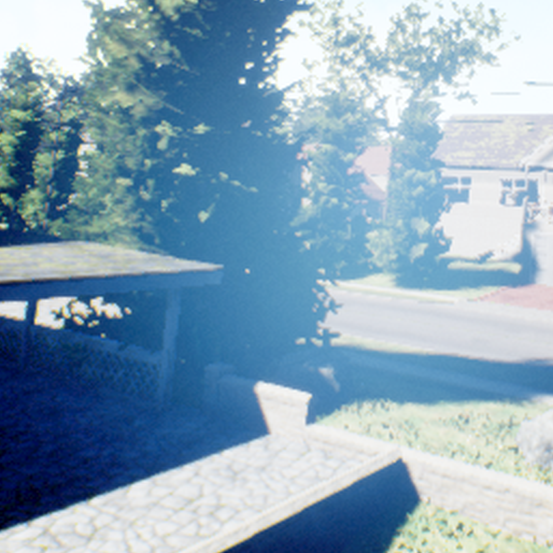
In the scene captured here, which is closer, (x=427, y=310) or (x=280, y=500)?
(x=280, y=500)

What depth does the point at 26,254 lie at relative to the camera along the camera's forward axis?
1404 centimetres

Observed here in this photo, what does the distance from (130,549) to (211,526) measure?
3.60ft

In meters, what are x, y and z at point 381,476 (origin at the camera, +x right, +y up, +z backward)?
(1.85, -3.19, -12.22)

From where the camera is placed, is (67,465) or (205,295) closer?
(67,465)

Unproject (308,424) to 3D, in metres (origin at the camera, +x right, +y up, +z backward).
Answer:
(0.76, -2.67, -14.11)

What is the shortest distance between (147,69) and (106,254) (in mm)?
4388

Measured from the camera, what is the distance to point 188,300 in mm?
17932

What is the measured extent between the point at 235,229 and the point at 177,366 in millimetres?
3369

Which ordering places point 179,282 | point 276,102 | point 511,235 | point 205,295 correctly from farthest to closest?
1. point 511,235
2. point 205,295
3. point 276,102
4. point 179,282

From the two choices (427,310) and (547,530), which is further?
(427,310)

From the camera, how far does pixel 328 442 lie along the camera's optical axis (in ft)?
45.1

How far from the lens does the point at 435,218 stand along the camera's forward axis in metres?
38.3

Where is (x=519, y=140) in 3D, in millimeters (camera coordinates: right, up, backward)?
(16852, 9241, -45228)

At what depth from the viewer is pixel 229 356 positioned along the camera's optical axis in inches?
762

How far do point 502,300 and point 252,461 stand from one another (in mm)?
23962

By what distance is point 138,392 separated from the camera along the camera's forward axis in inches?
658

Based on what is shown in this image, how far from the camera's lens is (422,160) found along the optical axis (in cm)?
3630

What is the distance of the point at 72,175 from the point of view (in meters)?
60.0

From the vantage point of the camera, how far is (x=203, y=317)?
1785cm

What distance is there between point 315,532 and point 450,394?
7324mm

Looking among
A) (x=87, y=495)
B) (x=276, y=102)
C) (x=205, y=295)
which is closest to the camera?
(x=87, y=495)

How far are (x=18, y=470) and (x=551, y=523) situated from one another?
841 cm
